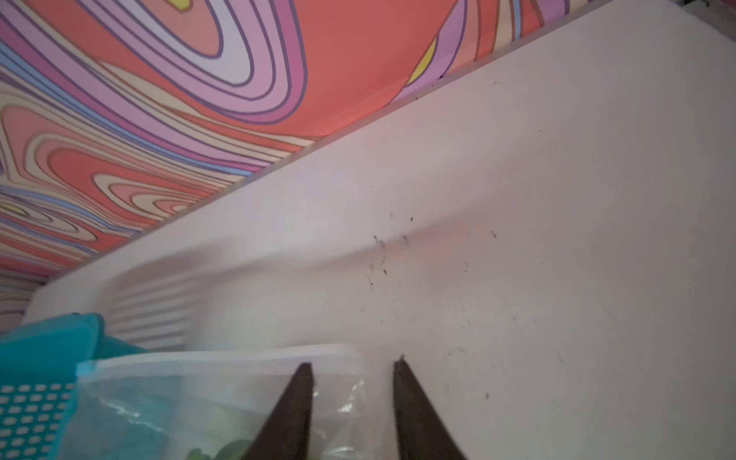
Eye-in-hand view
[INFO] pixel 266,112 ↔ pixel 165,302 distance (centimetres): 29
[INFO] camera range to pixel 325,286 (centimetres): 27
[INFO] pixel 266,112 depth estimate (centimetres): 35
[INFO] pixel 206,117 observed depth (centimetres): 35
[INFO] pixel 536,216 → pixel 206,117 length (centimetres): 39
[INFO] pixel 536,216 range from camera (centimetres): 21
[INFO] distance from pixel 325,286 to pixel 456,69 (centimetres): 30
